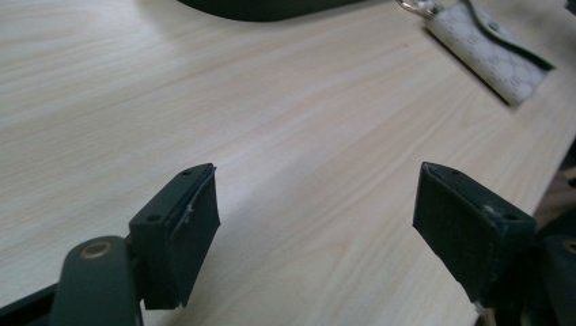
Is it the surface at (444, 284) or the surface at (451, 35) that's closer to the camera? the surface at (444, 284)
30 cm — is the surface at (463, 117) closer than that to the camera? yes
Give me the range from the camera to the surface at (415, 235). 15.7 cm
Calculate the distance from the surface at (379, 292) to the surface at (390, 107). 12.0 cm
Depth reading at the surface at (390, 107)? 20.0 cm
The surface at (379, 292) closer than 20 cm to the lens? yes
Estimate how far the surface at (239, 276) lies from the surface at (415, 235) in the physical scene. 9.5 cm
